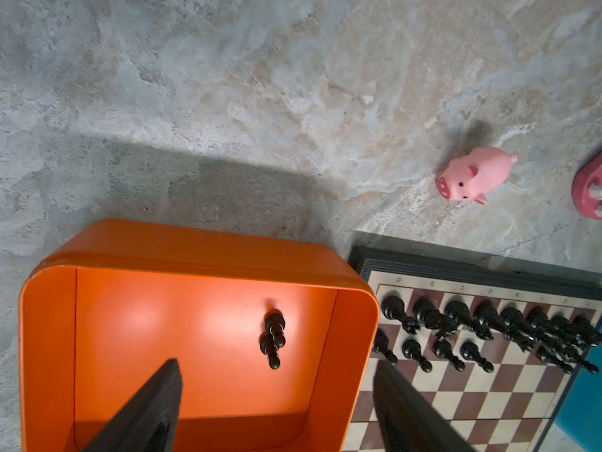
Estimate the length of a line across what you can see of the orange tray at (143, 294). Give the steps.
True span ~ 18.2 cm
Edge pixels: (20, 336), (373, 336)
Span in the image = 373 - 20 = 353 px
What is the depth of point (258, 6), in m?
0.161
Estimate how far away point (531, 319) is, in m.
0.249
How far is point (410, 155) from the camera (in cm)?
20.5
